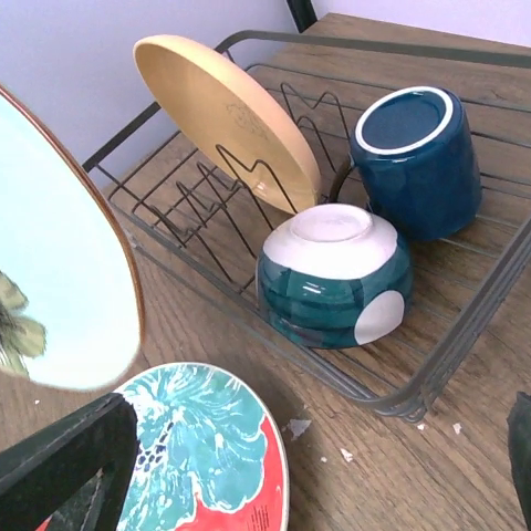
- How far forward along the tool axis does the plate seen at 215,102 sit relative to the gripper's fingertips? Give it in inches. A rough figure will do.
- 14 inches.
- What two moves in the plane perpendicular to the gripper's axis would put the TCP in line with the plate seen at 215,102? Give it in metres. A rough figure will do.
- 0.10 metres to the left and 0.04 metres up.
